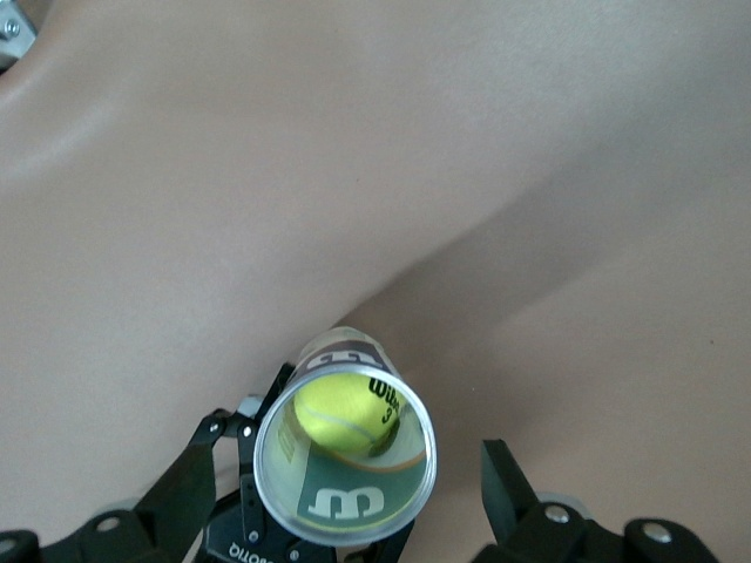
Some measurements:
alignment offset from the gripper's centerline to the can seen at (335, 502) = 1.0 centimetres left, then 5.3 centimetres down.
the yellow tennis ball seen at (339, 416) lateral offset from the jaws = 0.9 centimetres left.
